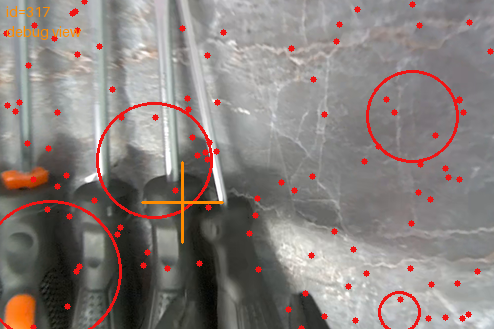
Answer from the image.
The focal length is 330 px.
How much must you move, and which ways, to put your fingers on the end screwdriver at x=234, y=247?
0.2 cm left, then 0.6 cm up, then 2.2 cm forward
